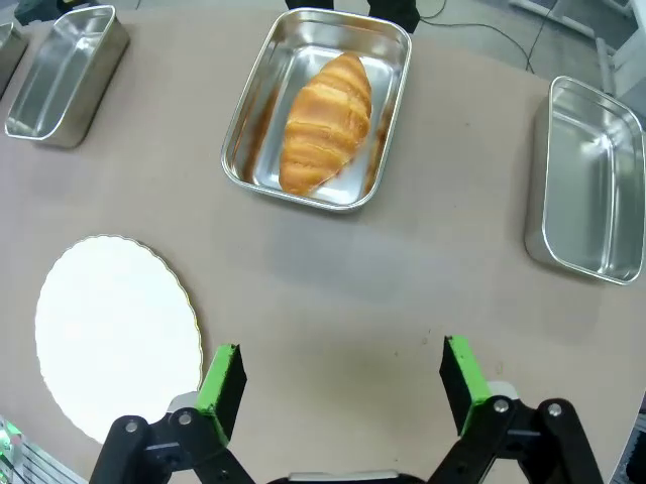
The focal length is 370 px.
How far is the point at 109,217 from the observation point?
13.37 inches

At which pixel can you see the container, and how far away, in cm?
(249, 130), 30.7 cm

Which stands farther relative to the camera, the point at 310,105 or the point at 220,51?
the point at 220,51

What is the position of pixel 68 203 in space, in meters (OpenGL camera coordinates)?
(-0.296, 0.054, -0.346)

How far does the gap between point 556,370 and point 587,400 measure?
61 millimetres

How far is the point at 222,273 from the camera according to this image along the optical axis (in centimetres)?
32.4

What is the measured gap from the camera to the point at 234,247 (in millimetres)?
326

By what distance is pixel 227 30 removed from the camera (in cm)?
35.4

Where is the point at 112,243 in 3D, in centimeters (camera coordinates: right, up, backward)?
(-21.0, 0.6, -32.1)

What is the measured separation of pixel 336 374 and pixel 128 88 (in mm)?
388

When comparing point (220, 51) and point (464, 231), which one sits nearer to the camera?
point (464, 231)

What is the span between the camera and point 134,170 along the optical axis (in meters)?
0.34

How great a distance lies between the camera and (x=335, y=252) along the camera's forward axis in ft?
1.05

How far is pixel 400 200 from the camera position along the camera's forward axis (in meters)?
0.32

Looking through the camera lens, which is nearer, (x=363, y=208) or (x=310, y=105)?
(x=310, y=105)

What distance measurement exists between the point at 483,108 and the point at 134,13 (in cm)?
45.8

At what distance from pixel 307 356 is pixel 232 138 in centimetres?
19.6

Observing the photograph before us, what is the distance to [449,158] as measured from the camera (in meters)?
0.32

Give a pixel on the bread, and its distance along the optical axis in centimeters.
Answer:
(325,123), 28.7 centimeters
